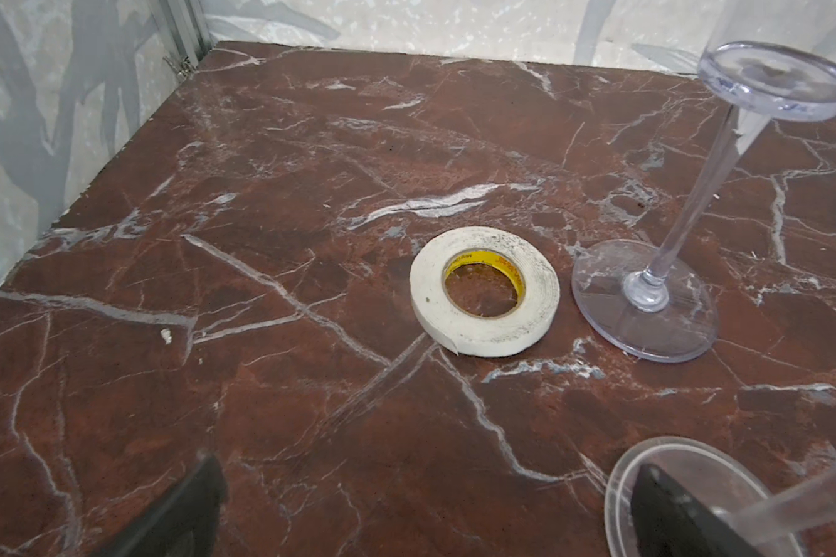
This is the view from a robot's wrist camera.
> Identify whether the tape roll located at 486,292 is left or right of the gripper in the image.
right
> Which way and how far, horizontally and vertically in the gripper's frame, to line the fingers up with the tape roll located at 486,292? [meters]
right by 0.035 m, down by 0.029 m
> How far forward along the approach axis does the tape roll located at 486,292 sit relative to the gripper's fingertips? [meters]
0.124 m
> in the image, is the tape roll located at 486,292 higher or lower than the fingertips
higher
